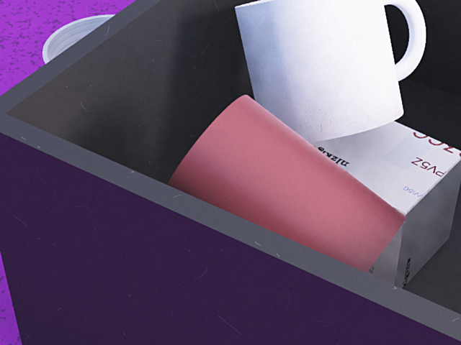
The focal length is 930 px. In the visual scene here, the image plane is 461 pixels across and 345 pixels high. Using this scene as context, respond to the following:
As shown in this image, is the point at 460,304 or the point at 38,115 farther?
the point at 460,304

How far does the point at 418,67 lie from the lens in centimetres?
73.4

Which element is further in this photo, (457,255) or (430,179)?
(457,255)

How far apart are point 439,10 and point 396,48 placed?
53mm

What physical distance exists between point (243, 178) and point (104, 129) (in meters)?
0.115

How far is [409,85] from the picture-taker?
74.0cm

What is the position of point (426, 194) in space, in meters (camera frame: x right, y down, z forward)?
(0.112, 0.013, 0.535)

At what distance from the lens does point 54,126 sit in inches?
18.64

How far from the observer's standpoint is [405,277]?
57.1 cm

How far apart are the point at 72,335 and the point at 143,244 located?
0.114m

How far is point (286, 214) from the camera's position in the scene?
0.427 metres

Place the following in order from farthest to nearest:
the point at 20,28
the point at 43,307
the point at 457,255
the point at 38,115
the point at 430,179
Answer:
1. the point at 20,28
2. the point at 457,255
3. the point at 430,179
4. the point at 43,307
5. the point at 38,115

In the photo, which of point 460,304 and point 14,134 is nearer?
point 14,134

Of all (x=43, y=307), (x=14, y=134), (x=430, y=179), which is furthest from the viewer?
(x=430, y=179)

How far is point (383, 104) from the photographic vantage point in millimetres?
514

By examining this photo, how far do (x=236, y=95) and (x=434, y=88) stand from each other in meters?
0.186

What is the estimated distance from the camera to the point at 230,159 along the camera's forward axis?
43.2 centimetres

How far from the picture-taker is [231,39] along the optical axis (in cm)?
60.2

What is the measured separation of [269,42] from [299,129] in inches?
1.98

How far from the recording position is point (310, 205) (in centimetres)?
42.8

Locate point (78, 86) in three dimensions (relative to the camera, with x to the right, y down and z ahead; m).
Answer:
(-0.078, -0.044, 0.479)

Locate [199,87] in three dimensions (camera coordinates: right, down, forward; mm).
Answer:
(-19, -54, 589)

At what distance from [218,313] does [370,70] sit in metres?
0.173
